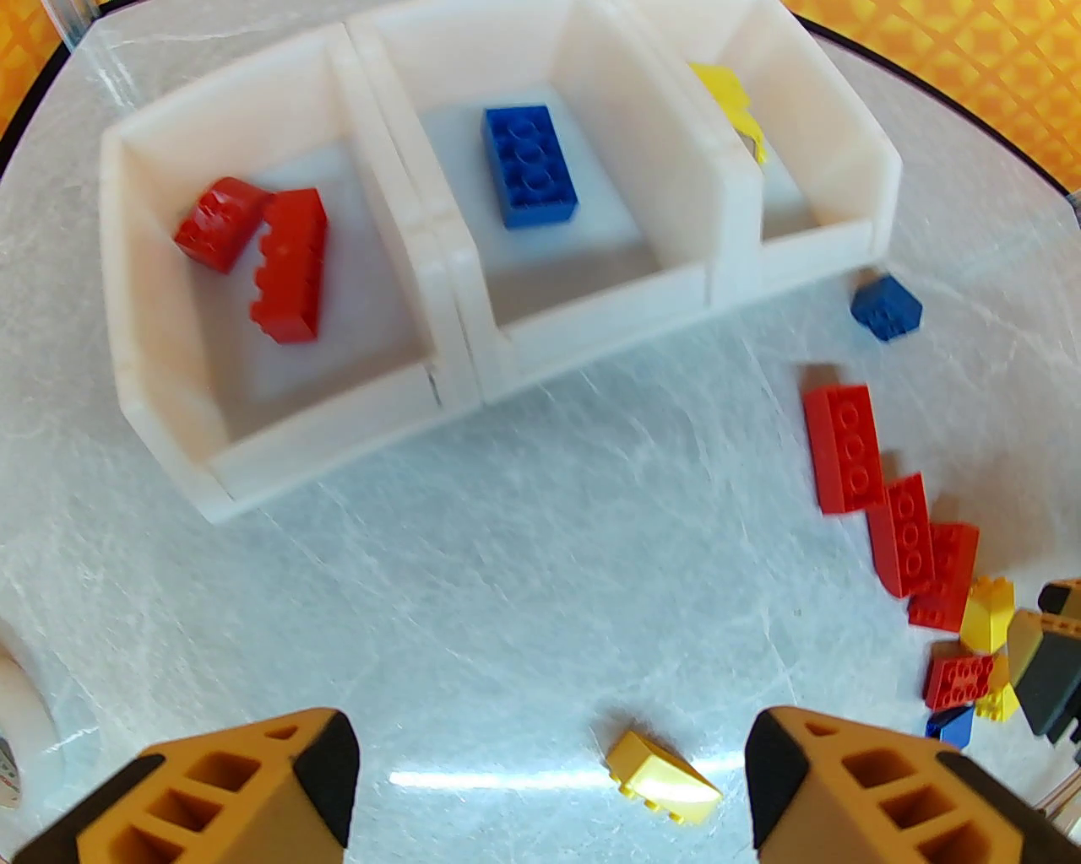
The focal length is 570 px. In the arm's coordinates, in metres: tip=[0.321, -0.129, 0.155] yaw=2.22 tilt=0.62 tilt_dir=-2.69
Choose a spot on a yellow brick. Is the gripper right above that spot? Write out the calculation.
Yellow brick: pixel (662, 777)
Where the gripper would land: (462, 603)
Error right in the image ~ 0.080 m
Error up in the image ~ -0.078 m
Image right, in the arm's axes = (cos(yaw), sin(yaw)) = (cos(2.22), sin(2.22)) = (-0.605, 0.797)
Image up, in the arm's axes = (-sin(yaw), cos(yaw)) = (-0.797, -0.605)
Move = error right * image right + error up * image up = 0.080 * (-0.605, 0.797) + (-0.078) * (-0.797, -0.605) = (0.014, 0.111) m
New position = tip + move = (0.321, -0.129) + (0.014, 0.111) = (0.335, -0.018) m
Distance to move = sqrt(0.014**2 + 0.111**2) = 0.112 m
Lined up (within 0.02 m)? 0.112 >= 0.02, so no
